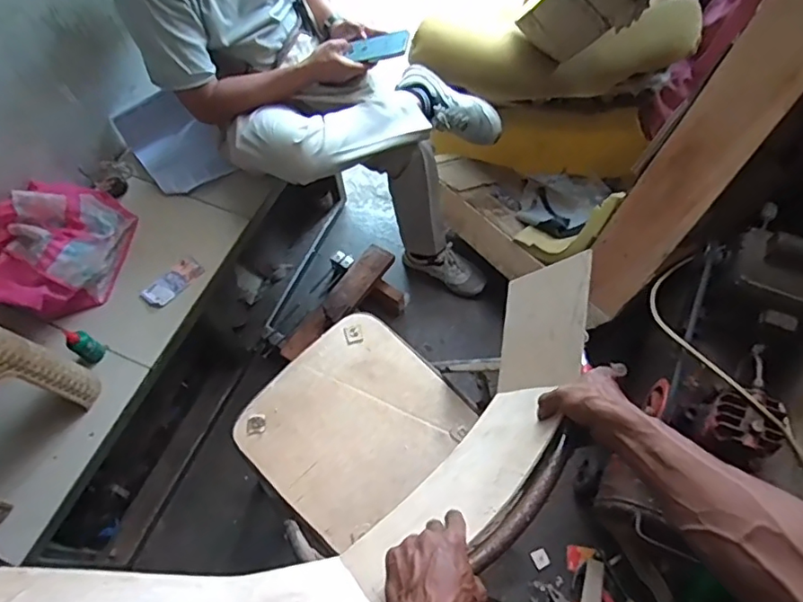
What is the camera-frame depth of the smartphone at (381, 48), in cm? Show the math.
Opposite edges: (344, 55), (410, 38)
Actual span across the line of sight ≈ 14.2 cm
Apparent span = sqrt((410 - 344)^2 + (55 - 38)^2) = 68 px
Focal length ≈ 560 px
Distance from the camera = focal length * actual span / apparent span = 560 * 14.2 / 68 = 116.9 cm
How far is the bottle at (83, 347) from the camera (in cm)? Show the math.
Opposite edges: (64, 332), (101, 359)
Actual span across the line of sight ≈ 9.2 cm
Apparent span = sqrt((101 - 64)^2 + (359 - 332)^2) = 46 px
Distance from the camera = focal length * actual span / apparent span = 560 * 9.2 / 46 = 112.0 cm
